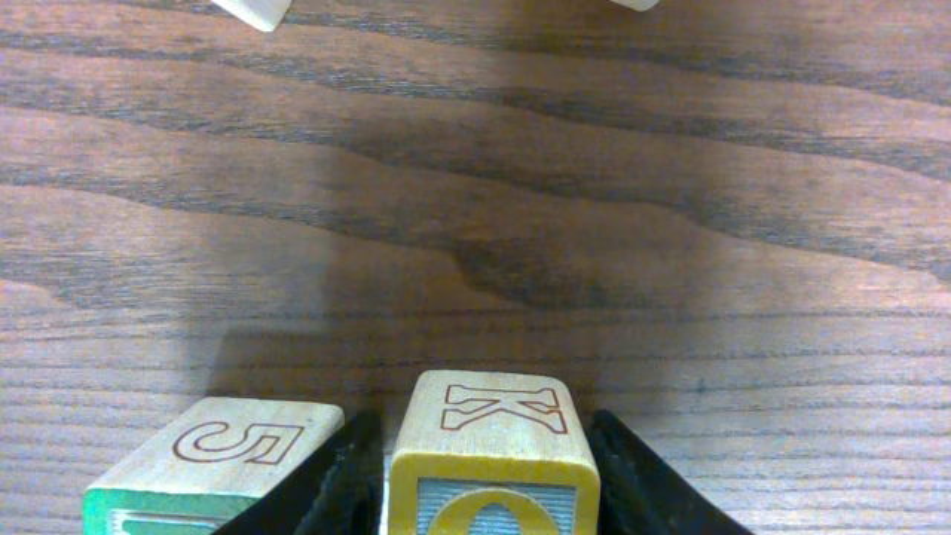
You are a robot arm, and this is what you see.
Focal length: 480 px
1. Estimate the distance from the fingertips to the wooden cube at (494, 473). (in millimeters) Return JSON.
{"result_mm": 26}
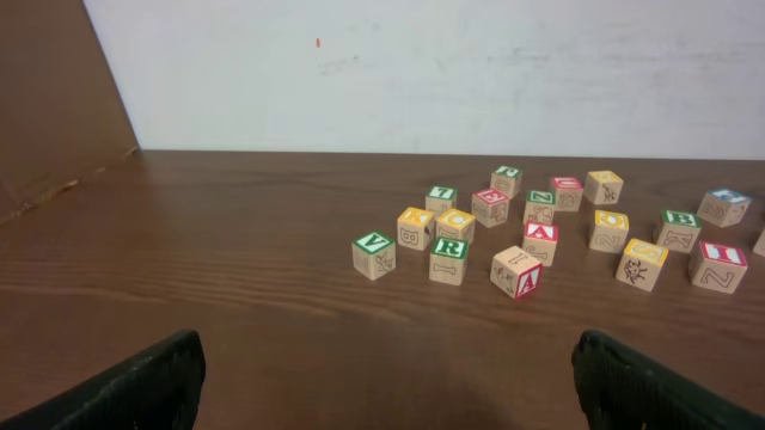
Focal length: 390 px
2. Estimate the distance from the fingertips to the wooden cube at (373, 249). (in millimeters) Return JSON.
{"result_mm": 259}
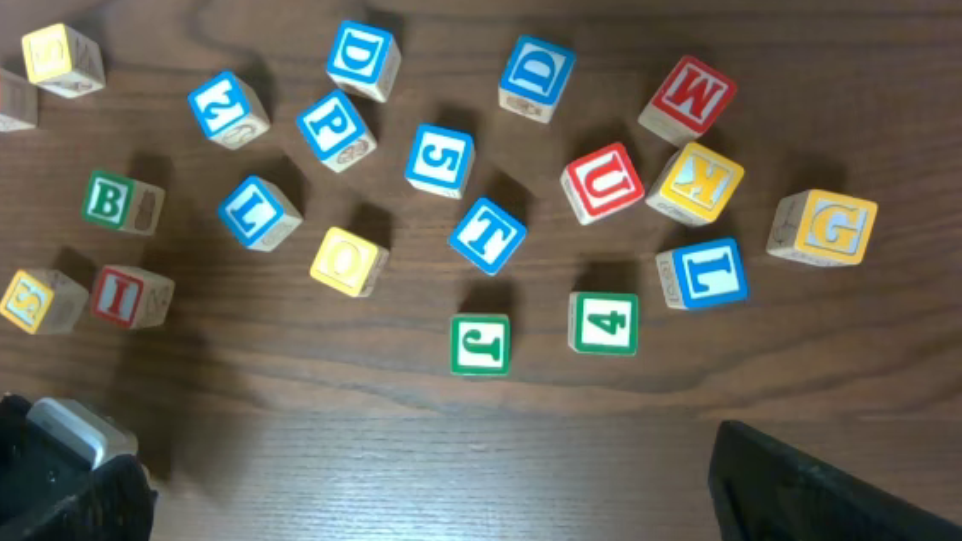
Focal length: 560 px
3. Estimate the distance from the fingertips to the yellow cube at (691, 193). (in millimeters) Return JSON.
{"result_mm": 237}
